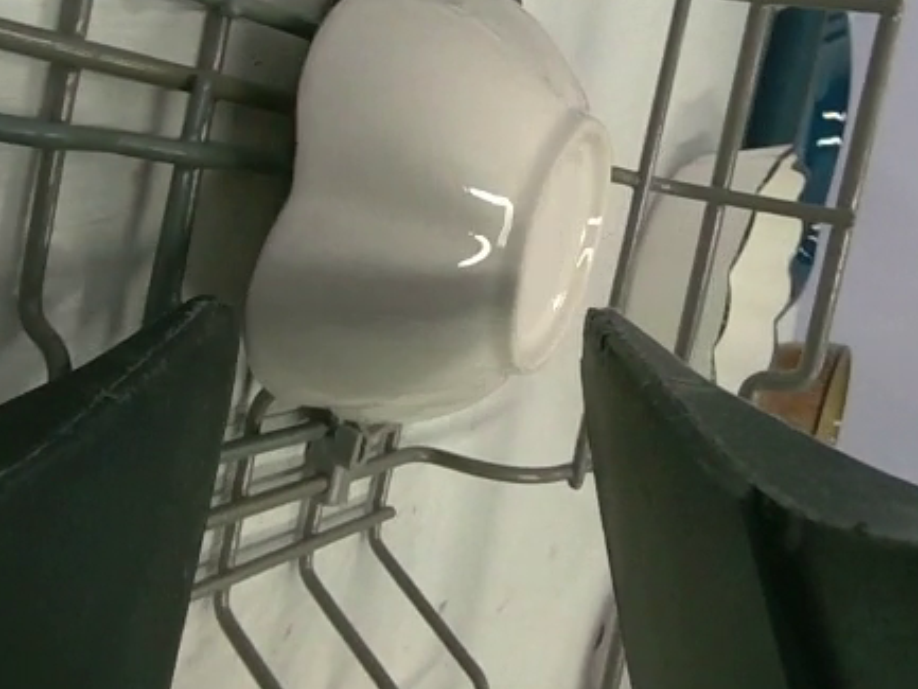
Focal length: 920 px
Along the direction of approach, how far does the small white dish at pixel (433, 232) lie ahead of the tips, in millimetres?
15
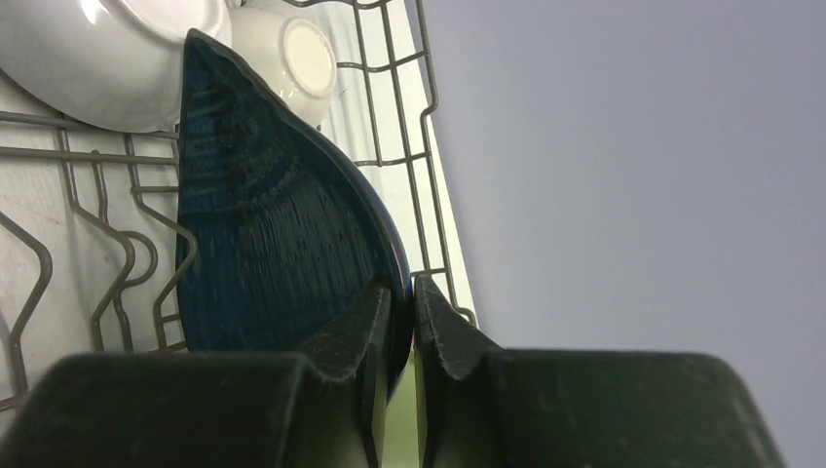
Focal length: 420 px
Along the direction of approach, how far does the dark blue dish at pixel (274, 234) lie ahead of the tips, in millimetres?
33
